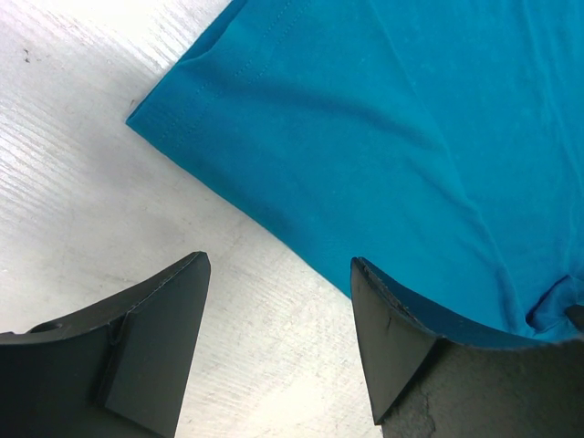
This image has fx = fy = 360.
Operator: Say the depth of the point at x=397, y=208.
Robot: 9.4 inches.
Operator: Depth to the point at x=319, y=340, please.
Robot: 10.0 inches.
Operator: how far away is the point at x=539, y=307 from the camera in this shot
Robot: 14.7 inches.
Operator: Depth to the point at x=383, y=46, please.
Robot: 7.5 inches.
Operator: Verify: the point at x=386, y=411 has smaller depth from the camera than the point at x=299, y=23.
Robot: Yes.
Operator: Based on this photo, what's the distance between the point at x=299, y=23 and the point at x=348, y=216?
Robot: 4.3 inches.
